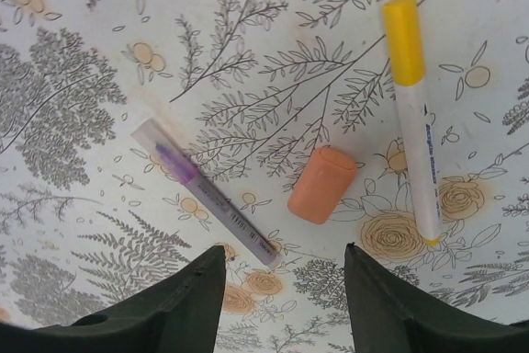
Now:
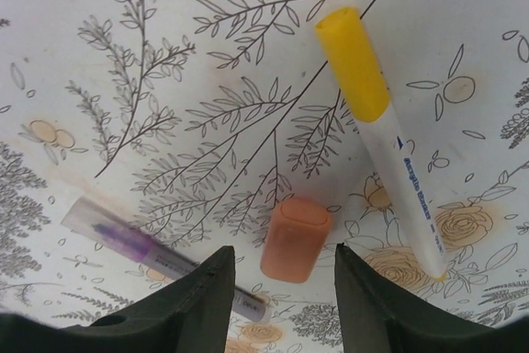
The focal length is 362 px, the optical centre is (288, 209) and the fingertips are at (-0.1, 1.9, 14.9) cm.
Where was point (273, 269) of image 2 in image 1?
[298, 208]
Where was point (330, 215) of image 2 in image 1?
[355, 168]
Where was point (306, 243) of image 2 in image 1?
[333, 185]
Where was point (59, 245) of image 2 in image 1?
[113, 162]
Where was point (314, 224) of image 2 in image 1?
[344, 168]
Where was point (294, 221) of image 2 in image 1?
[329, 162]
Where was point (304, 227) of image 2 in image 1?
[336, 168]
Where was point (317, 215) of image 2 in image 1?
[347, 162]
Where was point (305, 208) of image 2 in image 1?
[339, 155]
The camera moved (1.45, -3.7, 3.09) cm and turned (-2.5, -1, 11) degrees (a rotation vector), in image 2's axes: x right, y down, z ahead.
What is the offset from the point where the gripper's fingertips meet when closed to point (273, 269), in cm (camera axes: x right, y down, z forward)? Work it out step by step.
Match in image 1: (298, 208)
Lens distortion: small
With the camera's turn undone = (298, 208) rotated by (2.5, 1, -11) degrees = (302, 190)
Shift in y = 190 − 269 = -79 px
Pixels from centre = 190 − 209 = -19 px
Depth = (focal length × move down − pixels from centre × move ahead) / shift = (362 × (-3.7) − (-19) × 3.09) / (-79) = (-1339.4 − (-58.71)) / (-79) = -1280.69 / (-79) = 16.2 cm
Right of the camera = (x − centre x) × depth / focal length = (273 − 288) × 16.2 / 362 = -0.7 cm
Down from the camera = (y − centre y) × depth / focal length = (269 − 209) × 16.2 / 362 = 2.7 cm
From the fingertips = (right, down, depth) − fingertips = (-0.7, 2.7, 16.2) − (-0.1, 1.9, 14.9) = (-0.6, 0.8, 1.3) cm
If I closed now, would that point be between the fingertips? maybe
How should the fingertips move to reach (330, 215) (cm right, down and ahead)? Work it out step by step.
Match in image 1: (355, 168)
Lens distortion: small
With the camera's turn undone = (355, 168) rotated by (2.5, 1, -11) degrees = (351, 139)
Shift in y = 139 − 215 = -76 px
Pixels from centre = 139 − 209 = -70 px
Depth = (focal length × move down − pixels from centre × move ahead) / shift = (362 × (-3.7) − (-70) × 3.09) / (-76) = (-1339.4 − (-216.3)) / (-76) = -1123.1 / (-76) = 14.8 cm
Right of the camera = (x − centre x) × depth / focal length = (330 − 288) × 14.8 / 362 = 1.7 cm
Down from the camera = (y − centre y) × depth / focal length = (215 − 209) × 14.8 / 362 = 0.2 cm
From the fingertips = (right, down, depth) − fingertips = (1.7, 0.2, 14.8) − (-0.1, 1.9, 14.9) = (1.8, -1.7, -0.1) cm
If I closed now, would that point be between the fingertips? maybe
